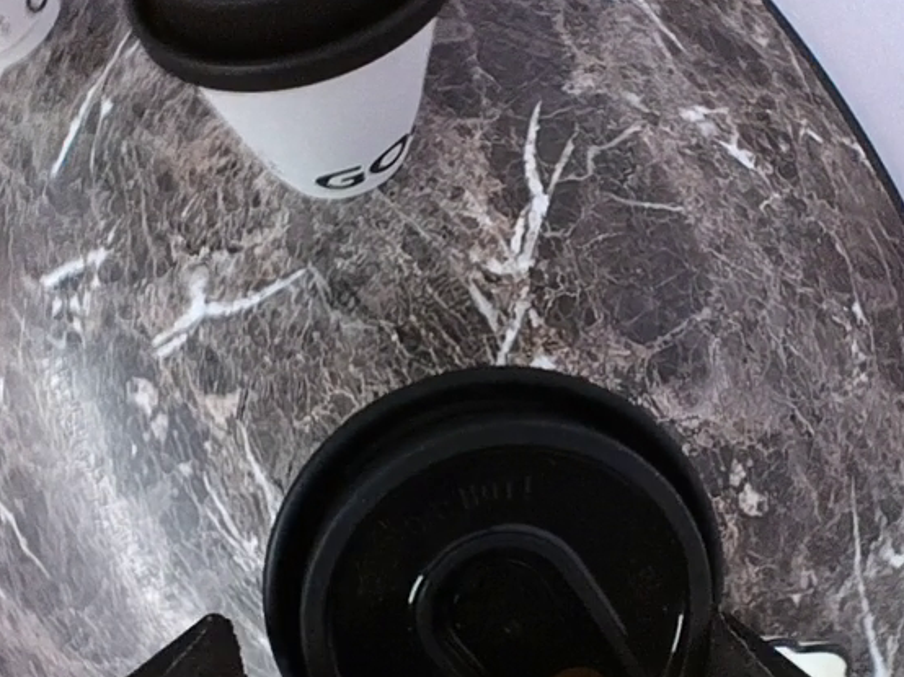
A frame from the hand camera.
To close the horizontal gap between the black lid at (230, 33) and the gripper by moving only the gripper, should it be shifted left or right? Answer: Left
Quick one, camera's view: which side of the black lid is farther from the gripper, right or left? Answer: Left
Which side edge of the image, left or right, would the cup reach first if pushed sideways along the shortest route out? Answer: Left
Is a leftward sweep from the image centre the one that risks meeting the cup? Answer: Yes
